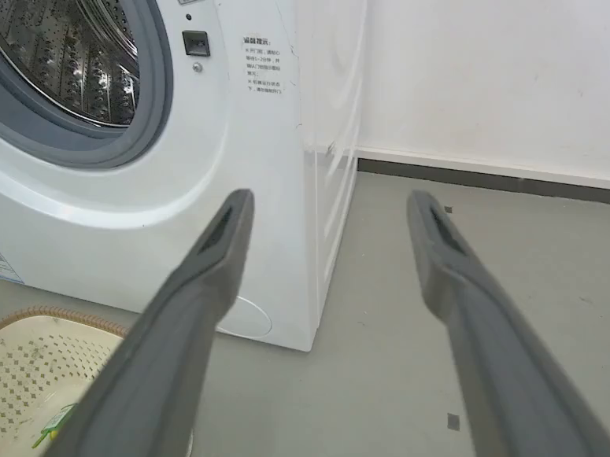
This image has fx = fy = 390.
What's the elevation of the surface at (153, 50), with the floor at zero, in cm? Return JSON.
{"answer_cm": 47.5}
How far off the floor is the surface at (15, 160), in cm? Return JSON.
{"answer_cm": 31.2}
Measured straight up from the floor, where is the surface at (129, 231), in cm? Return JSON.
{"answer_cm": 24.2}
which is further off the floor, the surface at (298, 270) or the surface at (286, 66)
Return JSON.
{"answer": "surface at (286, 66)"}
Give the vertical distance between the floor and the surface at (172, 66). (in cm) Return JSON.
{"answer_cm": 45.8}
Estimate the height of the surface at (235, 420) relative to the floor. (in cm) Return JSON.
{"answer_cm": 0.0}
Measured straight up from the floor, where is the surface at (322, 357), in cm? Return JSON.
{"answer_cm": 0.0}
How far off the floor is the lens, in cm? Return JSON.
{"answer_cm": 59.7}
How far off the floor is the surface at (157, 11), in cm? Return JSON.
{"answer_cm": 50.8}
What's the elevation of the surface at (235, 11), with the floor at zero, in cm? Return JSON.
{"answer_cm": 51.8}
